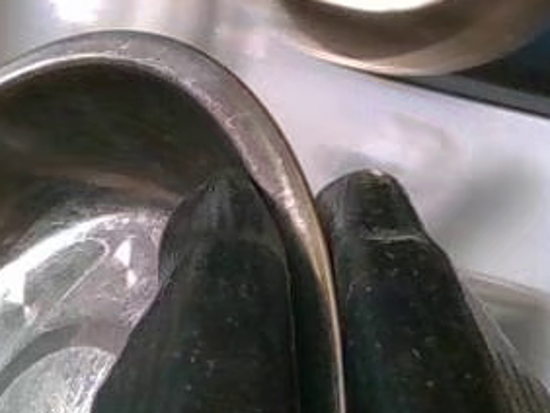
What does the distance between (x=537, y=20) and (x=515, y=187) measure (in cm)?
12.1

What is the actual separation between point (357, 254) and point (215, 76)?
0.137ft

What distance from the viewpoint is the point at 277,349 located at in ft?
0.216

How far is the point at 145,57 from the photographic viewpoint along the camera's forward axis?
120 millimetres

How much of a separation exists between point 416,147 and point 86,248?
1.382ft

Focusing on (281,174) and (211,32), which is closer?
(281,174)

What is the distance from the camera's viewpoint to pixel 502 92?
0.533 meters

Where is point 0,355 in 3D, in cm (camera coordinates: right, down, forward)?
(-6.0, 3.2, 17.0)

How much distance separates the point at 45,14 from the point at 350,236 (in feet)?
1.969

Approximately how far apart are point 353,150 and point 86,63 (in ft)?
1.472

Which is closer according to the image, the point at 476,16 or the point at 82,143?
the point at 82,143

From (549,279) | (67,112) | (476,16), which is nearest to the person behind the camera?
(67,112)

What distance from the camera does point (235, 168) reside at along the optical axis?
0.322 feet

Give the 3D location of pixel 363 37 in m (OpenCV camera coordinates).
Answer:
(0.057, -0.109, 0.512)

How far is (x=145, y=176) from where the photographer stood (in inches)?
6.02

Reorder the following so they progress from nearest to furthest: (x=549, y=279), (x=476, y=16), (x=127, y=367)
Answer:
(x=127, y=367) → (x=476, y=16) → (x=549, y=279)

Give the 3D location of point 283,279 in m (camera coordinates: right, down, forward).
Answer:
(0.001, 0.007, 0.076)

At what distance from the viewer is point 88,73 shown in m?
0.135

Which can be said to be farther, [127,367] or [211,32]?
[211,32]

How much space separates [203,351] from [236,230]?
19mm

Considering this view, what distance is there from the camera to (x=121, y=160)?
0.154 m

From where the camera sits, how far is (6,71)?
5.78 inches

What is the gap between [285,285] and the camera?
0.075 m
